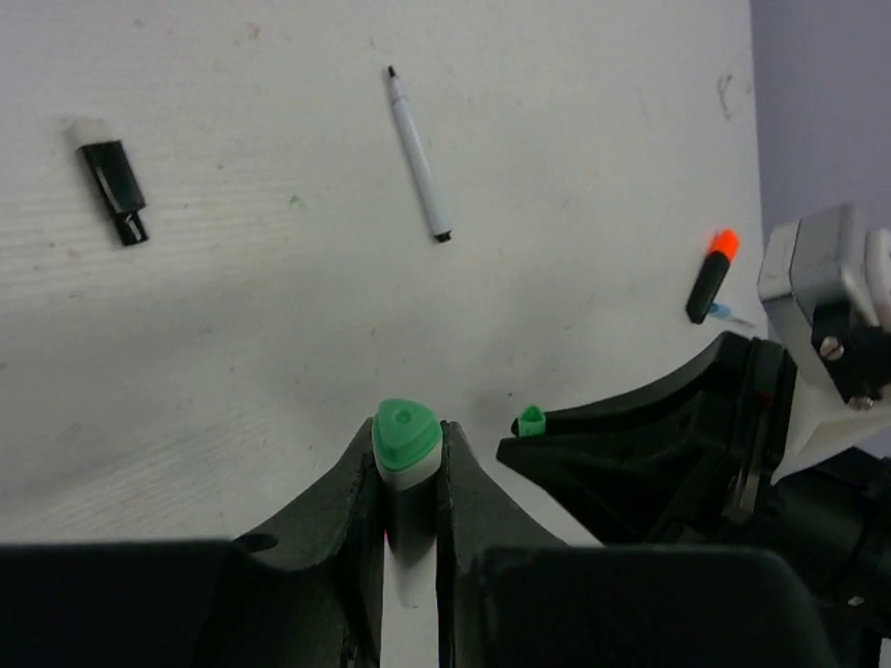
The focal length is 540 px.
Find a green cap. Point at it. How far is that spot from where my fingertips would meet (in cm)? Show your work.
Where the fingertips would meet: pixel (424, 428), depth ≈ 14.8 cm
Green cap: pixel (407, 430), depth ≈ 9.6 cm
Ahead = object depth - fingertip depth = 9.6 - 14.8 = -5.2 cm
Right of the fingertips ≈ 0.0 cm
Down from the fingertips ≈ -0.8 cm
Straight-line distance = sqrt(ahead^2 + right^2 + down^2) = sqrt((-5.2)^2 + 0.0^2 + (-0.8)^2) = 5.3 cm
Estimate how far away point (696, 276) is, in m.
0.506
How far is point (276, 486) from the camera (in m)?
0.230
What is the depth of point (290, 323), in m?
0.232
